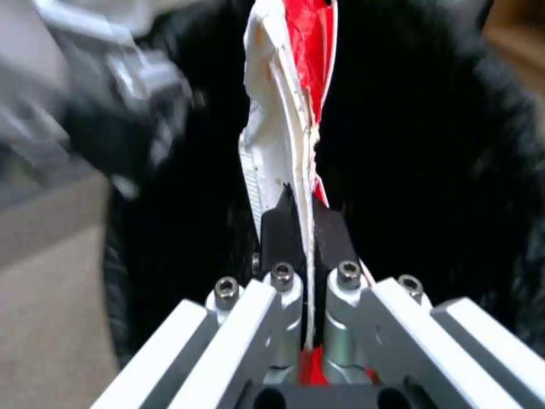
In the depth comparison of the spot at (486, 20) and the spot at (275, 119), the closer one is the spot at (275, 119).
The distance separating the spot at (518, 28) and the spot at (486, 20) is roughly 12.6 centimetres.
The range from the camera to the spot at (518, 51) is 85.1 centimetres.
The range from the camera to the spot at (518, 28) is 90.6 centimetres.
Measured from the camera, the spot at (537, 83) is 81.9 centimetres away.
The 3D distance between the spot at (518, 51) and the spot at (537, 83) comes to 9.6 centimetres.
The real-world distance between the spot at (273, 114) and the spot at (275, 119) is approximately 0.2 centimetres.
